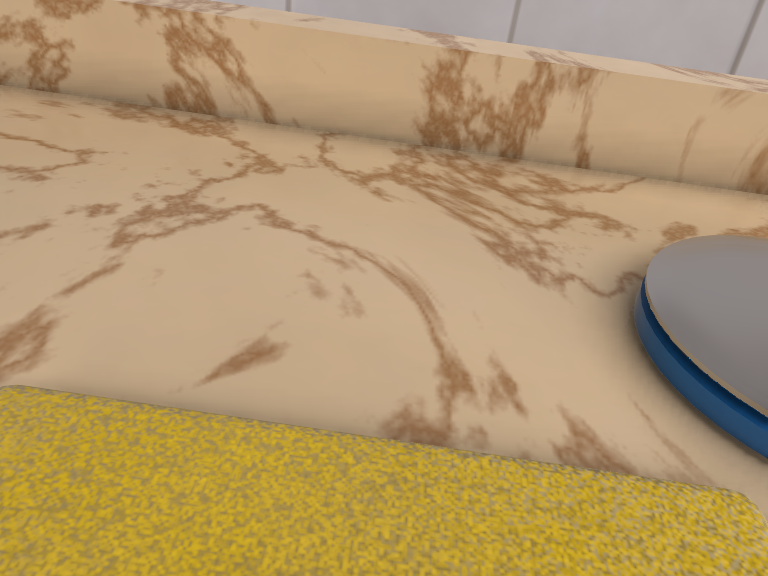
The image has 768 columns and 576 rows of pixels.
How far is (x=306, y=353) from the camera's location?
0.30m

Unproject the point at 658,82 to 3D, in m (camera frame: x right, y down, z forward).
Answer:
(0.211, -0.158, 0.495)

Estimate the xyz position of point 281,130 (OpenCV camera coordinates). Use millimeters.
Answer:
(-84, -129, 529)

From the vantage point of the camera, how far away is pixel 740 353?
0.29m

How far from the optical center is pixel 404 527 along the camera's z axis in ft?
0.64

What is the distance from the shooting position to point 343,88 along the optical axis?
518 mm

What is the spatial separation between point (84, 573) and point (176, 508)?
0.03 meters

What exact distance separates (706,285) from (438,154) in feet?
0.81

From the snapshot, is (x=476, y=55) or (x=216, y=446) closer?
(x=216, y=446)

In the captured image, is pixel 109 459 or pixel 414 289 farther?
pixel 414 289

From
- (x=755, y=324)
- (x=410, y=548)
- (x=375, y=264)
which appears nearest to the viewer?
(x=410, y=548)

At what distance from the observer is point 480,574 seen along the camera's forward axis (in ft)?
0.61

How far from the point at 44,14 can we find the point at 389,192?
31.3 cm

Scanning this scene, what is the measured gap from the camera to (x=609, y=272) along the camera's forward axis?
1.296 feet

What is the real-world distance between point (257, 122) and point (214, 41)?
7.0 cm

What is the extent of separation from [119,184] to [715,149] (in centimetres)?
45.3

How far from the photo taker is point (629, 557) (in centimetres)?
19.7

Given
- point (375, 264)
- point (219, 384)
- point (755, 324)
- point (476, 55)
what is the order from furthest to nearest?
1. point (476, 55)
2. point (375, 264)
3. point (755, 324)
4. point (219, 384)

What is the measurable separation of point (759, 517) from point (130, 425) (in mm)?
214

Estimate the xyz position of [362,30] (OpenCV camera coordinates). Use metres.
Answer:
(-0.017, -0.204, 0.511)

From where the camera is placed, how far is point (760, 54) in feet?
3.24

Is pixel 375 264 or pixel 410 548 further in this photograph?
pixel 375 264

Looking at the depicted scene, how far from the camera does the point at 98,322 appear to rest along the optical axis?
11.76 inches
